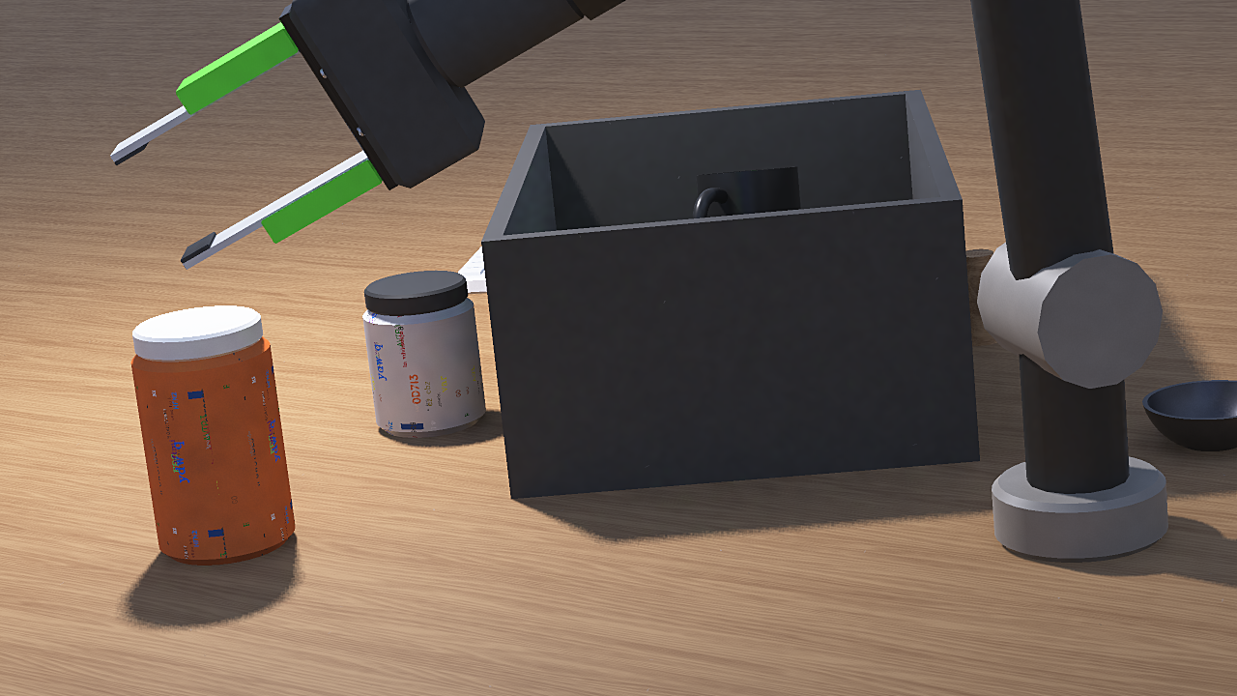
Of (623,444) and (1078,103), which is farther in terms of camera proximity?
(623,444)

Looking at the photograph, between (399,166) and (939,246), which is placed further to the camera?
(939,246)

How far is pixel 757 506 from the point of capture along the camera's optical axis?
5.410ft

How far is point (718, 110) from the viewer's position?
6.664 ft

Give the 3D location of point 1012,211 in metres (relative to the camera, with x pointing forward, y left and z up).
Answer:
(1.475, -0.218, 0.076)

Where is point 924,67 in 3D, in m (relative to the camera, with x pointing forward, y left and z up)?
(3.141, -0.360, 0.331)

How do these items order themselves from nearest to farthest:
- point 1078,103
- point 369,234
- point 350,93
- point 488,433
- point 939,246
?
point 350,93 < point 1078,103 < point 939,246 < point 488,433 < point 369,234

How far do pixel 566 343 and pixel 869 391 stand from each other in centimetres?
19.3

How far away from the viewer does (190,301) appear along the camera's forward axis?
7.693ft

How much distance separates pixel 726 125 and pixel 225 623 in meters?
0.67

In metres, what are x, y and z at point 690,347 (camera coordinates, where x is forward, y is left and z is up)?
(1.679, -0.045, 0.000)

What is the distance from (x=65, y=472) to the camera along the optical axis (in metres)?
1.87

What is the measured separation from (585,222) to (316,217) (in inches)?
28.92

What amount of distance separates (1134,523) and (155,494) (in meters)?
0.59

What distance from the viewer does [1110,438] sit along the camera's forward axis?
1.50 m

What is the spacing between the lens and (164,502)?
1.64 meters

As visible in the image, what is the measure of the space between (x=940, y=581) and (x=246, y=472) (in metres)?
0.43

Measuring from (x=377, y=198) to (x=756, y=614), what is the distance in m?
1.31

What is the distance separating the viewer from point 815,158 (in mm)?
2037

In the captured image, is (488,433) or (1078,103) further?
(488,433)

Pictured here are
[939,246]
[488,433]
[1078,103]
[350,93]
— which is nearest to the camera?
[350,93]

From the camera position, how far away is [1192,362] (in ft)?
6.09

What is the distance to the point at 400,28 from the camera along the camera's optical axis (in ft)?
4.24
